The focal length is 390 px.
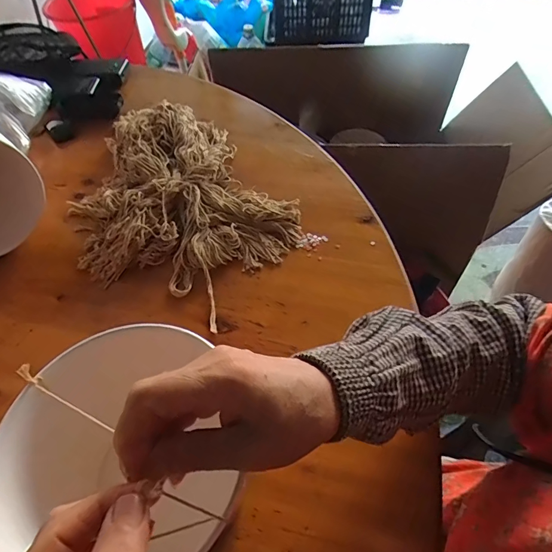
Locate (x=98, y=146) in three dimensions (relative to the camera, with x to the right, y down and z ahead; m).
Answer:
(-0.297, -0.216, 0.652)

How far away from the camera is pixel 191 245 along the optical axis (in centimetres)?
49.2

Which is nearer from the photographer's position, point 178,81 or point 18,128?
point 18,128

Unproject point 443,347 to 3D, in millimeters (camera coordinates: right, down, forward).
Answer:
(119, 51, 276)

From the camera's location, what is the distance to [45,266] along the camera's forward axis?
502 mm

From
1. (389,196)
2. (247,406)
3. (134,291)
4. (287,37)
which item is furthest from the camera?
(287,37)

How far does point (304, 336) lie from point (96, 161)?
0.457 metres

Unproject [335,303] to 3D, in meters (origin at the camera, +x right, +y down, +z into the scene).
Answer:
(0.070, 0.033, 0.458)

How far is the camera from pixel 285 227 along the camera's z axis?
520 millimetres

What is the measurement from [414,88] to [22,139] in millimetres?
799

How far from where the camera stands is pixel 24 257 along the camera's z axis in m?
0.513

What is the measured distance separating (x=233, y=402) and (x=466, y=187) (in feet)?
2.549

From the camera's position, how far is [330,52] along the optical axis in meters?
0.935

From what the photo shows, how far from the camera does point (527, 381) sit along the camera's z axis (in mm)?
307

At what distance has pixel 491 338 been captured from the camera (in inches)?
11.99

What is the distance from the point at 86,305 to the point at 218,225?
18.8 centimetres

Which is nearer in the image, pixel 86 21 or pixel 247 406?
pixel 247 406

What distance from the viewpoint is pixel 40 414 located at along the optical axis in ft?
0.834

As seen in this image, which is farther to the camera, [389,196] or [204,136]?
[389,196]

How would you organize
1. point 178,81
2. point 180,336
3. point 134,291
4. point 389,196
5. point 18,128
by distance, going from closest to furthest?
point 180,336
point 134,291
point 18,128
point 178,81
point 389,196

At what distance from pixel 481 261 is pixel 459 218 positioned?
684 millimetres

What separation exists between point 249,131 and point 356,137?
0.579 m

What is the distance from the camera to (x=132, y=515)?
16.4cm
